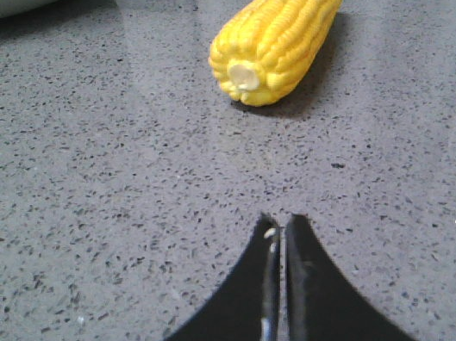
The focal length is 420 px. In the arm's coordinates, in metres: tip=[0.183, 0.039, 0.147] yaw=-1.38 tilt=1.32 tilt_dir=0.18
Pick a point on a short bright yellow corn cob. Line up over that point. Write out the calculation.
Short bright yellow corn cob: at (263, 51)
Where the gripper would land: (279, 321)
Gap right in the image ≈ -0.006 m
Gap up in the image ≈ 0.117 m
Image right, in the arm's axes = (cos(yaw), sin(yaw)) = (cos(-1.38), sin(-1.38)) = (0.190, -0.982)
Image up, in the arm's axes = (-sin(yaw), cos(yaw)) = (0.982, 0.190)
Move = gap right * image right + gap up * image up = -0.006 * (0.190, -0.982) + 0.117 * (0.982, 0.190) = (0.114, 0.028) m
Goal = tip + move = (0.183, 0.039) + (0.114, 0.028) = (0.297, 0.067) m
Length of the move = sqrt(0.114^2 + 0.028^2) = 0.117 m
Lined up already (within 0.02 m)? 0.117 >= 0.02, so no
